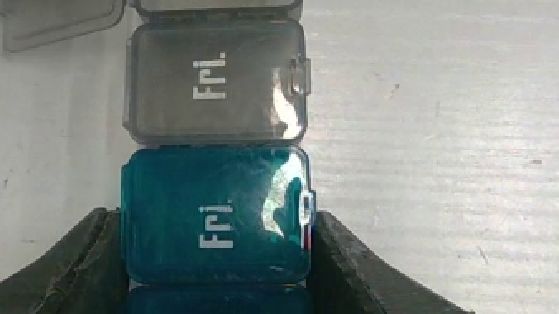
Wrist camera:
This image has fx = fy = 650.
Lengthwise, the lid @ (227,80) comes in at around 4.0 cm.
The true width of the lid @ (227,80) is 2.7 cm.
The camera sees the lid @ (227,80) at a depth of 14.0 cm.
